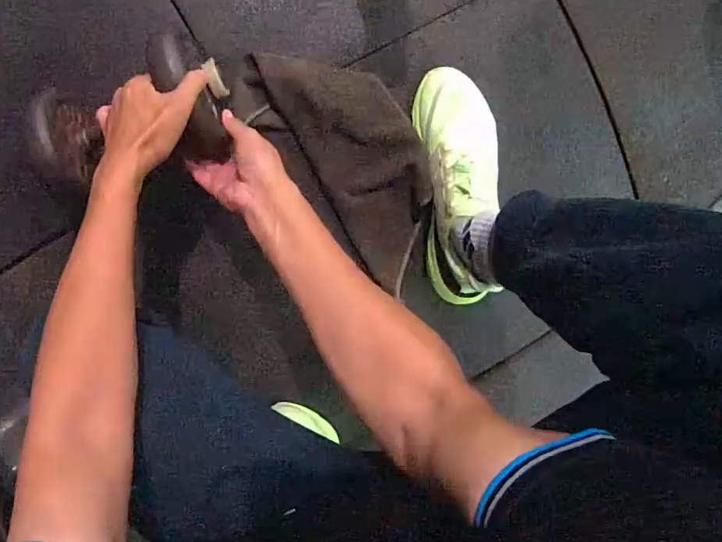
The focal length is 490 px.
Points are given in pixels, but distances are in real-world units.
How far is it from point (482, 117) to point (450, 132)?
0.211 ft

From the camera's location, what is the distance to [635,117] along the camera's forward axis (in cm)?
66.8

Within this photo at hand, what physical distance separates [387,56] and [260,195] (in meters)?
0.286

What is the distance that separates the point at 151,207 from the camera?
0.650 metres

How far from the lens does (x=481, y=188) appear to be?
568mm

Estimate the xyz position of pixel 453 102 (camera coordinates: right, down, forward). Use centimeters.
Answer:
(12.0, -19.7, 55.8)

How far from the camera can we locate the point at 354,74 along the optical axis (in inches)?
23.16

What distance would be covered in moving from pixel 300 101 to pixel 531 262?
0.349 meters

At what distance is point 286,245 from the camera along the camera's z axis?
0.424 m

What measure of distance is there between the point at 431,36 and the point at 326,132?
20.1 centimetres

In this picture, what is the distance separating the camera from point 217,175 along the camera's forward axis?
498 mm

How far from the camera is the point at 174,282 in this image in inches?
25.38

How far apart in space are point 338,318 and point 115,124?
28.5 cm

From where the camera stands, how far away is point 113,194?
1.234 ft

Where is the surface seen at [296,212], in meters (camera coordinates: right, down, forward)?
(-0.059, -0.054, 0.440)

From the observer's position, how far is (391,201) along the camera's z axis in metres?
0.634

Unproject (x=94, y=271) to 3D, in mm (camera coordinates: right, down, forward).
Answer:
(-209, 4, 342)

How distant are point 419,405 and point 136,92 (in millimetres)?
383
